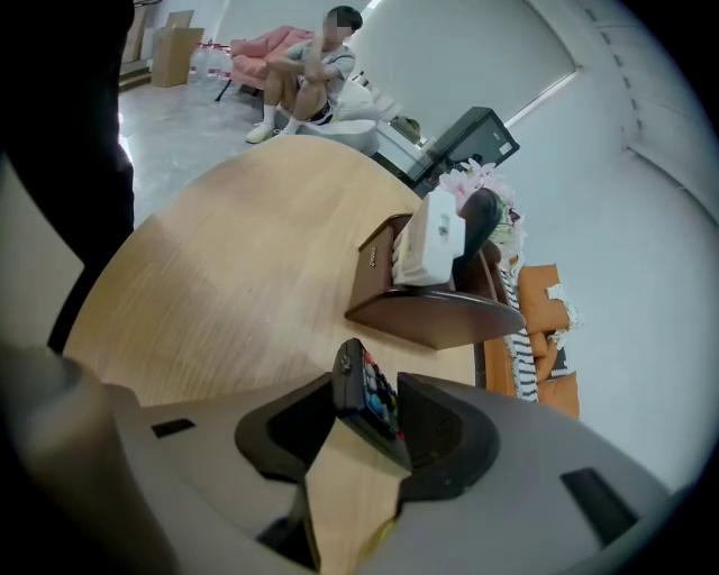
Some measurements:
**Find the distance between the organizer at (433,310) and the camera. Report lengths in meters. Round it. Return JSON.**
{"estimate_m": 0.13}

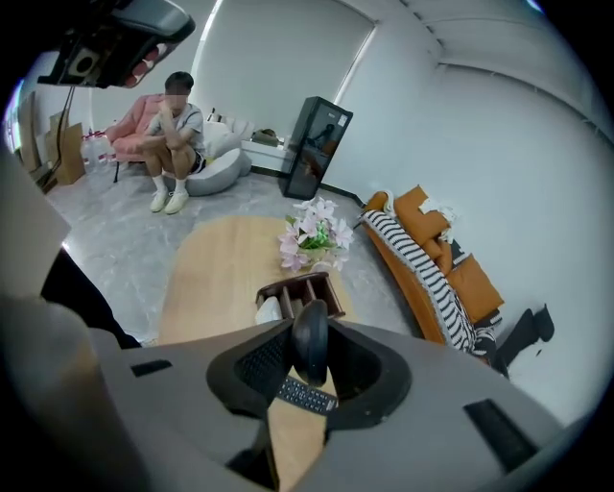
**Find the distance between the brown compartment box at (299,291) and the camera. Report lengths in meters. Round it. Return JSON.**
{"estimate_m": 0.32}

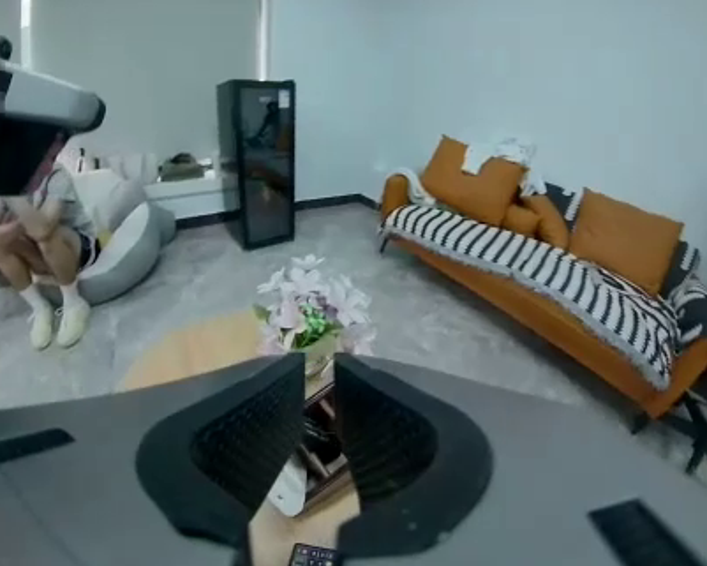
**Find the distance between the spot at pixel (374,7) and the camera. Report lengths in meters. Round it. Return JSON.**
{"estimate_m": 1.53}

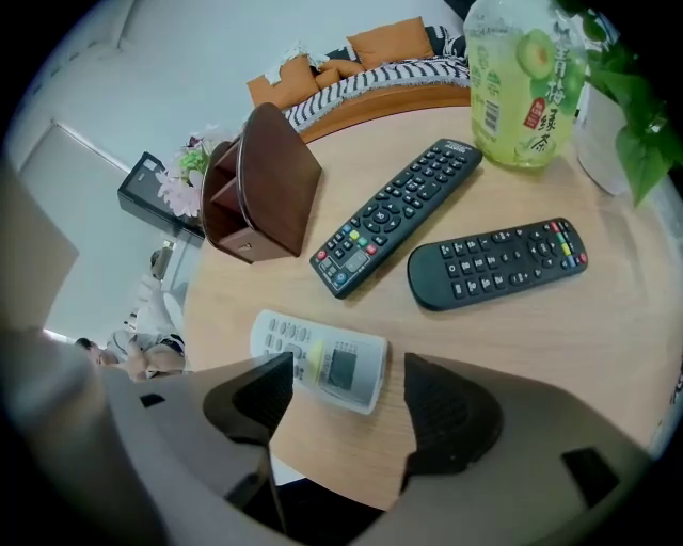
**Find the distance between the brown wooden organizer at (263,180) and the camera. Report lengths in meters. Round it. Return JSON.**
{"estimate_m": 0.13}

